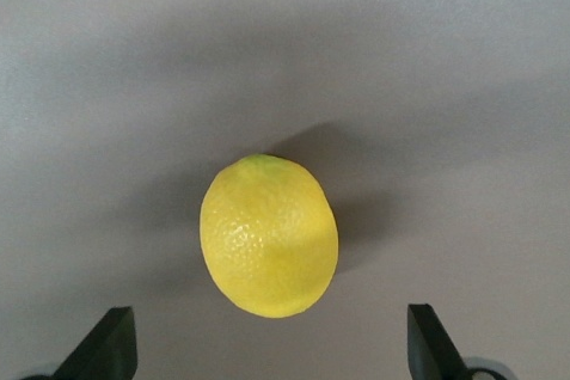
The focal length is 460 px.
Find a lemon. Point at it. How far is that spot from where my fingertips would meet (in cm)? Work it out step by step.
Where the fingertips would meet: pixel (272, 311), depth ≈ 16.4 cm
Lemon: pixel (268, 236), depth ≈ 20.1 cm
Forward = object depth - fingertip depth = 20.1 - 16.4 = 3.7 cm
Right of the fingertips ≈ -0.4 cm
Down from the fingertips ≈ -1.9 cm
Distance = √(forward² + right² + down²) = √(3.7² + (-0.4)² + (-1.9)²) = 4.2 cm
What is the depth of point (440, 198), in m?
0.251
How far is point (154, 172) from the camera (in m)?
0.259
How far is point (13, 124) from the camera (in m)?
0.257
